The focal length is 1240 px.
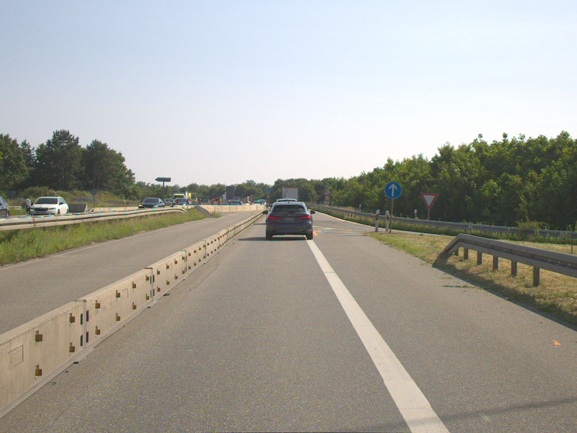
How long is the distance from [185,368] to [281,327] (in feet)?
12.7

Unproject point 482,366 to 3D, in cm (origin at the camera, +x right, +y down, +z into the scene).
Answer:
(176, 136, 1121)

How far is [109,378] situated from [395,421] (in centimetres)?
290

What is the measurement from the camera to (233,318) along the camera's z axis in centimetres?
1569

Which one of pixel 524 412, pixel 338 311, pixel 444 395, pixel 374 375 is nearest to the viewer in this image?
pixel 524 412

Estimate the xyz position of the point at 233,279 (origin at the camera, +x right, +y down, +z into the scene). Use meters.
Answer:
(-1.03, 1.16, 23.01)

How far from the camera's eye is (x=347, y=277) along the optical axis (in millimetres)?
23852

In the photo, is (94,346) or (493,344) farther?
(493,344)

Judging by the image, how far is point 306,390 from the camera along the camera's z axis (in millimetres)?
9792

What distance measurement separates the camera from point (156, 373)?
10615 mm

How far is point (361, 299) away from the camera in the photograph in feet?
61.2

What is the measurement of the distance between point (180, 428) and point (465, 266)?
62.5 ft

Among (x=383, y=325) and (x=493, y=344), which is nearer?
(x=493, y=344)

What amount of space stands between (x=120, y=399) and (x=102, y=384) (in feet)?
2.17

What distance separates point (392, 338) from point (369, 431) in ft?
18.2

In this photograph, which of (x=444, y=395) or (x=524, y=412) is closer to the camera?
(x=524, y=412)

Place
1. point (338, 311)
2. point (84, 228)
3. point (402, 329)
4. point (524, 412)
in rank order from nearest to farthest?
1. point (524, 412)
2. point (402, 329)
3. point (338, 311)
4. point (84, 228)

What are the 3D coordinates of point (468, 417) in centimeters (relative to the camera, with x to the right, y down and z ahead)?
(126, 139, 862)

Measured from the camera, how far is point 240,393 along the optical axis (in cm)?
959

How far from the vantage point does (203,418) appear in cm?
847

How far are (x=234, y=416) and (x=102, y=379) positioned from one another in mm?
2079

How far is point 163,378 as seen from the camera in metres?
10.3

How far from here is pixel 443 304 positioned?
18101 millimetres
